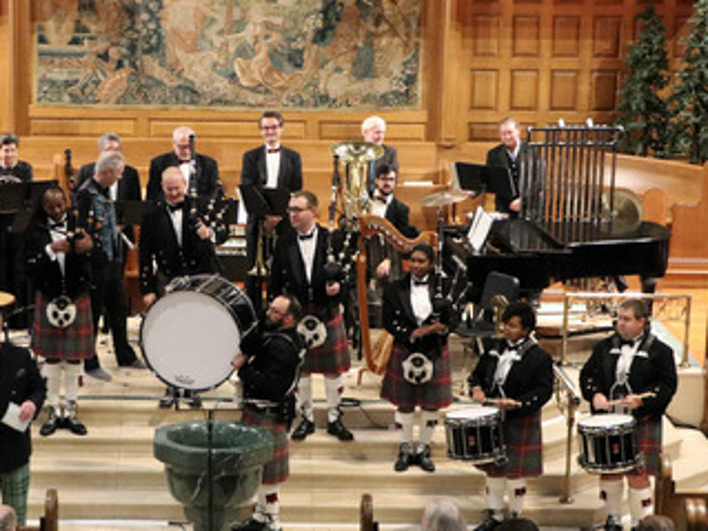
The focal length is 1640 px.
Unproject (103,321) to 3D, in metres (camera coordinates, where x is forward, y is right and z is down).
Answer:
(13.76, -2.12, 0.47)

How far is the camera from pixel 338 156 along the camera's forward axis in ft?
45.0

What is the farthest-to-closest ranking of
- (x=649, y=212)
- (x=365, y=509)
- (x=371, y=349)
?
(x=649, y=212) > (x=371, y=349) > (x=365, y=509)

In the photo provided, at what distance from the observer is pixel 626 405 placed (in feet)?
33.7

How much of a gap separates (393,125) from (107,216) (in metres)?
6.23

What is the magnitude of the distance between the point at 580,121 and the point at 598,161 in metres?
4.57

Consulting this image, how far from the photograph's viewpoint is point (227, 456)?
380 inches

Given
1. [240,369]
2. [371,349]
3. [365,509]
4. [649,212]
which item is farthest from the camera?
[649,212]

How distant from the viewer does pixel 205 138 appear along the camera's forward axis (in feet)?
57.5

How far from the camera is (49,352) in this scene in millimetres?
11703

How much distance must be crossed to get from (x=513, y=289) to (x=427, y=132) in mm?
6711

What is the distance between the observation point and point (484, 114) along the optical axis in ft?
58.8

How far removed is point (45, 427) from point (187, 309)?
2892 mm

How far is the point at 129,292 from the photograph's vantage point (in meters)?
14.8

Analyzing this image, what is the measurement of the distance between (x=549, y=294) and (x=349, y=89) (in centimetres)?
388

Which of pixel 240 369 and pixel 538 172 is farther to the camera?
pixel 538 172

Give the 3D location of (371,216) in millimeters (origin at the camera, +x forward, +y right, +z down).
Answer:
(12417, 133, -368)

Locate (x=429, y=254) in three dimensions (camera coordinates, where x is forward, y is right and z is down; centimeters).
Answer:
(1107, 50, -7)

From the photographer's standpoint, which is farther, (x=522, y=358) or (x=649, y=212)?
(x=649, y=212)

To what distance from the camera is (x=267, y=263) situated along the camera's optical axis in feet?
43.6

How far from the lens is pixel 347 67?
17.7 meters

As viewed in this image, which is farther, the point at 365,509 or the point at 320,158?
the point at 320,158

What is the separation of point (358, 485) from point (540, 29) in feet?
25.3
